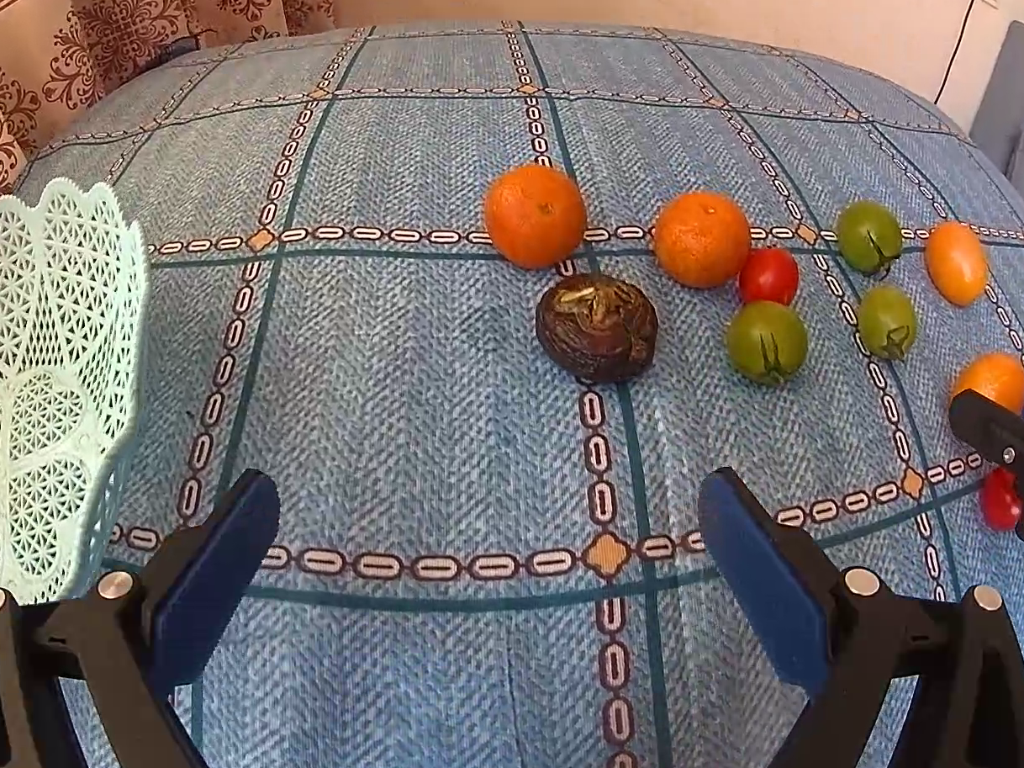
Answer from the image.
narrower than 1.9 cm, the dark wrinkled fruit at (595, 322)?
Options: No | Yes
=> No
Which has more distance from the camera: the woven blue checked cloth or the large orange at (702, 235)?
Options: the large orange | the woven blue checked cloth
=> the large orange
